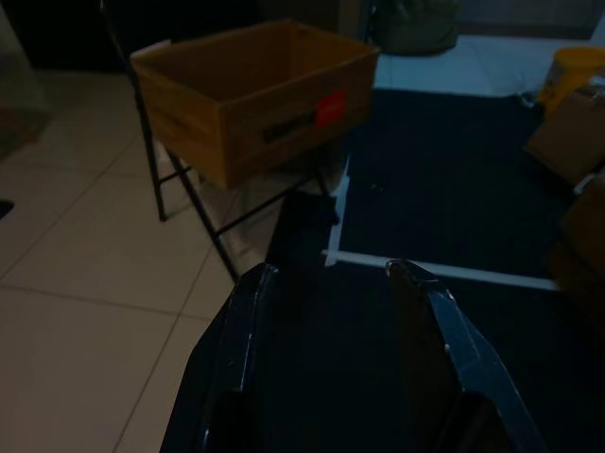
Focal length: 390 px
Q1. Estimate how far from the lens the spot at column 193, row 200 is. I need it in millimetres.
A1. That's 918mm.

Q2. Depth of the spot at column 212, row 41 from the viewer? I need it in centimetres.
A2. The depth is 86.8cm.

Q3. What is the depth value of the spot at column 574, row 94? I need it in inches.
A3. Its depth is about 49.8in.

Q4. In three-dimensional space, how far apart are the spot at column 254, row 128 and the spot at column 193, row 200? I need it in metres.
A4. 0.311m

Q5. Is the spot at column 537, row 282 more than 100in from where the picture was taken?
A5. No

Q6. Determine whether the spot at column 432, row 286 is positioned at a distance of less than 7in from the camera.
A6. Yes

